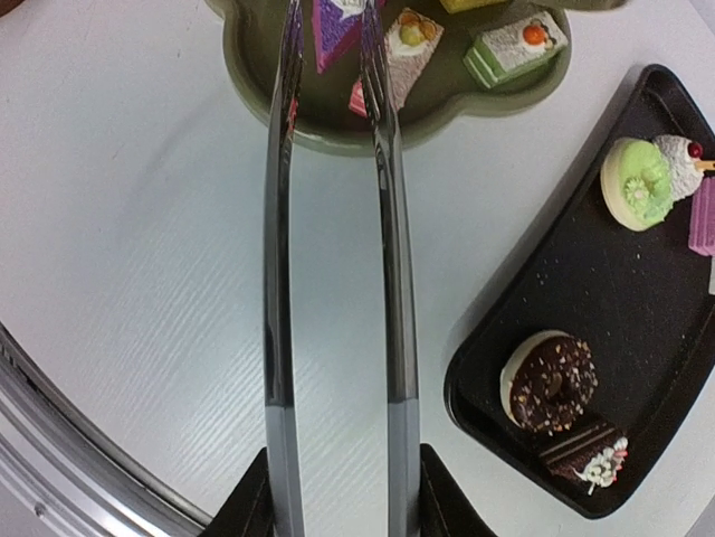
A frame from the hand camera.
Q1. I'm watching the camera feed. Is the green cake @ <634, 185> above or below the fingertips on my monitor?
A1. Above.

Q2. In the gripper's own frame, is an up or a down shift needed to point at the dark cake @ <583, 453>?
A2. Down.

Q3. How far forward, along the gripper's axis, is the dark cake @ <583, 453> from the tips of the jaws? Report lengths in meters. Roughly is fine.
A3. 0.07 meters.

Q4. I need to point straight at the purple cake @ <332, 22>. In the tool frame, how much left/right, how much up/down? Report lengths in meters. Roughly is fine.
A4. Left 0.01 meters, up 0.13 meters.

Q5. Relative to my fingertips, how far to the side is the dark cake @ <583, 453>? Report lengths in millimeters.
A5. Right 169 millimeters.

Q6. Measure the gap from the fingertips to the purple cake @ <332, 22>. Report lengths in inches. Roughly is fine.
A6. 8 inches.

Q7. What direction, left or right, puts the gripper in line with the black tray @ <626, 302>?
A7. Right.

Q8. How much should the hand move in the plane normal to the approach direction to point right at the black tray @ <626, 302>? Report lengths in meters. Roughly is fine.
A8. Right 0.22 meters, down 0.05 meters.

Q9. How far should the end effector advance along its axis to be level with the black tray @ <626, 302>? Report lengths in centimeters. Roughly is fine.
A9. 15 centimeters.

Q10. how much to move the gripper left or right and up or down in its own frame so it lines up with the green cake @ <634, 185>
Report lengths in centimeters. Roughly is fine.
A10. Right 19 centimeters, up 5 centimeters.

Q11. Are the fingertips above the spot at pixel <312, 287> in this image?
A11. No.

